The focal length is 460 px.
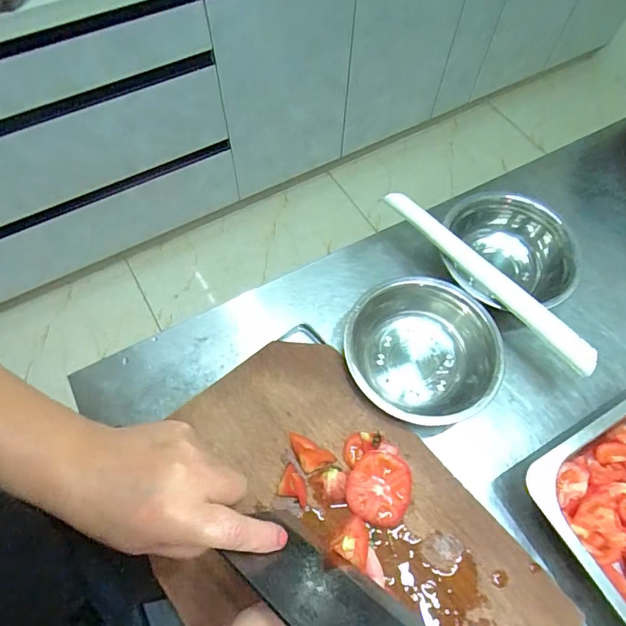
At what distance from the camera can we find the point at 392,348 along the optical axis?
566mm

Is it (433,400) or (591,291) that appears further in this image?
(591,291)

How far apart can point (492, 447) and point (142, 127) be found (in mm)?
1050

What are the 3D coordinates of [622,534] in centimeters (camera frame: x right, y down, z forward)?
(29.8, 21.3, 44.0)

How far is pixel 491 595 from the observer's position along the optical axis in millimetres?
419

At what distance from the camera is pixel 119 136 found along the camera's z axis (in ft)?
3.689

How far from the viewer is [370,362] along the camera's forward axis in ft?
1.836

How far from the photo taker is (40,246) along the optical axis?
128.3cm

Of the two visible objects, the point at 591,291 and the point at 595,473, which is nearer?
the point at 595,473

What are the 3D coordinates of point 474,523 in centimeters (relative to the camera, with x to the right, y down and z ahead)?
(15.7, 20.5, 44.4)

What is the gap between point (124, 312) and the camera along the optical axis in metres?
1.503

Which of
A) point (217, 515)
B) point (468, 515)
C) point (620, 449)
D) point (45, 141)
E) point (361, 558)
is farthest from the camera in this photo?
point (45, 141)

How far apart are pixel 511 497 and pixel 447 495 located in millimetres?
85

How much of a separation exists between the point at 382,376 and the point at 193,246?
1.239 metres

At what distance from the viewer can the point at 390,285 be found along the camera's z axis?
0.548 meters

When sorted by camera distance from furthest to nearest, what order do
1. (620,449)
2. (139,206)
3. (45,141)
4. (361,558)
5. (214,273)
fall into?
(214,273)
(139,206)
(45,141)
(620,449)
(361,558)

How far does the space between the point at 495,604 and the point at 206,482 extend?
30.8 centimetres

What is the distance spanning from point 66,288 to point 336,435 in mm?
1300

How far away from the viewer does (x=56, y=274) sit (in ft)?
4.477

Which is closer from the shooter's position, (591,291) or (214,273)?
(591,291)

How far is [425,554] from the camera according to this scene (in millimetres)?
434

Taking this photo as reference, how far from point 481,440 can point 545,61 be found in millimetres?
1789

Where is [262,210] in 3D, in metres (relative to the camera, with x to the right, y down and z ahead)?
(-0.178, -0.363, 1.618)
